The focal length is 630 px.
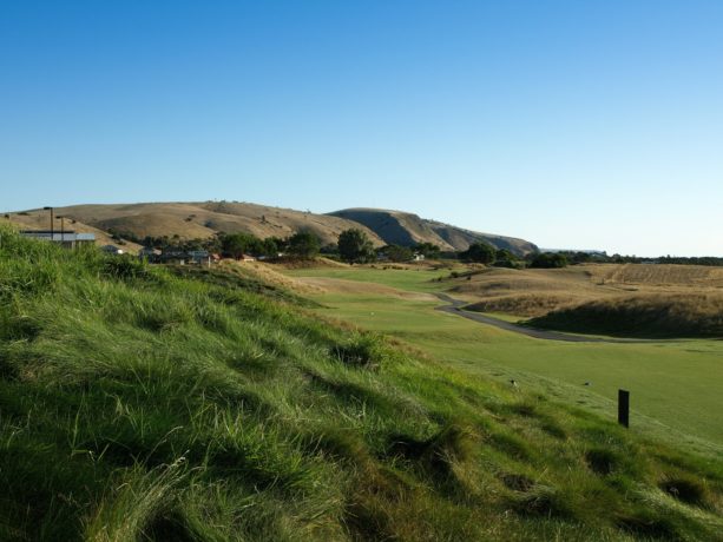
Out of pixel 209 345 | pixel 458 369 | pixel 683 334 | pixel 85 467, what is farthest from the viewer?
pixel 683 334

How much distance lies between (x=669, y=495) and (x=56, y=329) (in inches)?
266

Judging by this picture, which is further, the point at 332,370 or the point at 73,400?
the point at 332,370

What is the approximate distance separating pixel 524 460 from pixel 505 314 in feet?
156

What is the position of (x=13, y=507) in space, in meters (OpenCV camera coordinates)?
(-1.71, 1.16, 3.08)

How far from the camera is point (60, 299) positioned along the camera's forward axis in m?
7.04

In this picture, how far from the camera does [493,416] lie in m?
8.77

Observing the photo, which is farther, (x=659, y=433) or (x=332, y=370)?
(x=659, y=433)

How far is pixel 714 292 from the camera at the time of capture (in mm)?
45625

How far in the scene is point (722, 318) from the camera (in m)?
38.4

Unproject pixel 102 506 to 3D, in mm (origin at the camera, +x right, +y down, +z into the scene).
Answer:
(-1258, 1141, 3031)

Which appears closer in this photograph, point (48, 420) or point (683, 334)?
point (48, 420)

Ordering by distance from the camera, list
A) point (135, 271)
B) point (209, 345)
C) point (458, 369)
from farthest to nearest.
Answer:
1. point (458, 369)
2. point (135, 271)
3. point (209, 345)

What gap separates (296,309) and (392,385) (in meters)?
7.89

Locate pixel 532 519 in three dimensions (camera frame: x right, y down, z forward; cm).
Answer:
(134, 194, 489)

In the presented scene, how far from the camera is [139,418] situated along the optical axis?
4316 millimetres

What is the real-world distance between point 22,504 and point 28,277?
4.74m

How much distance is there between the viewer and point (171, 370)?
5.48 meters

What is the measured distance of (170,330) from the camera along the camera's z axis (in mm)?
7129

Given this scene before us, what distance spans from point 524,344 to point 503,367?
32.9 ft

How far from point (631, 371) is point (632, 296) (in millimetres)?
30766

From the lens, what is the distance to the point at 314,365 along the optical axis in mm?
7359

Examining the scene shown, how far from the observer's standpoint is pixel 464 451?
5562 mm
